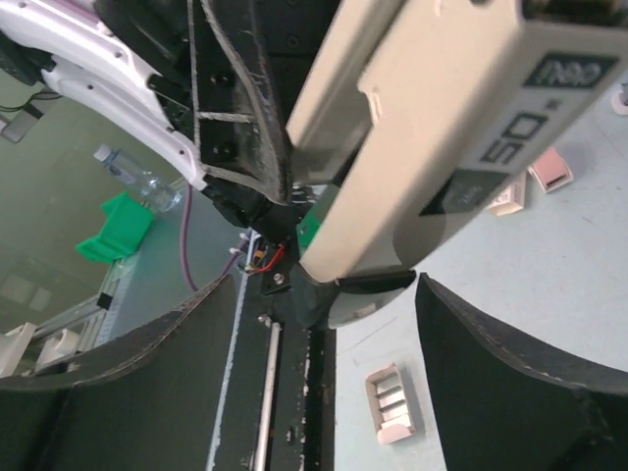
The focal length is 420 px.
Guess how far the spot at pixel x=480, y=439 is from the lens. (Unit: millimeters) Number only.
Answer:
85
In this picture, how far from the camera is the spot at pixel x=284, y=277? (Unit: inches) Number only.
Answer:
21.4
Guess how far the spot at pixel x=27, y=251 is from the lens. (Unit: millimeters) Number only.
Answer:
1597
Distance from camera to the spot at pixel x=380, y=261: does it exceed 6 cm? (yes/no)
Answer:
Yes.
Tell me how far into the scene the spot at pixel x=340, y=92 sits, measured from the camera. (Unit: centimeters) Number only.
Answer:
9.9
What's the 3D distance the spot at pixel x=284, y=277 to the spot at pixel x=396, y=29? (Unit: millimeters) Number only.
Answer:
480
